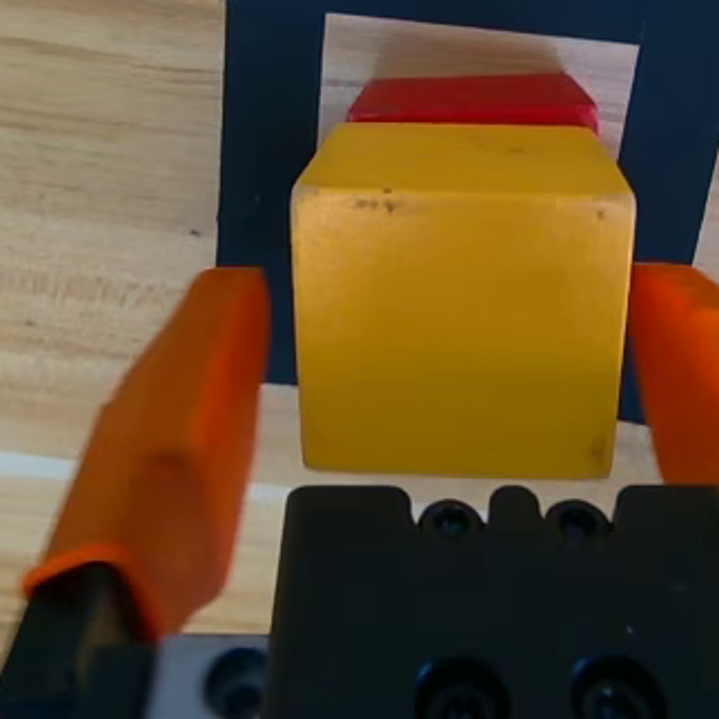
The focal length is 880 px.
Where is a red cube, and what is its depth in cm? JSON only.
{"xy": [475, 101], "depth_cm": 15.9}
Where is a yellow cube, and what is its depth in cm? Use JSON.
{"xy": [459, 297], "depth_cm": 10.3}
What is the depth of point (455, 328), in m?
0.10
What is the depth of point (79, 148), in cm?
18.2
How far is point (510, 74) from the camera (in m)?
0.17
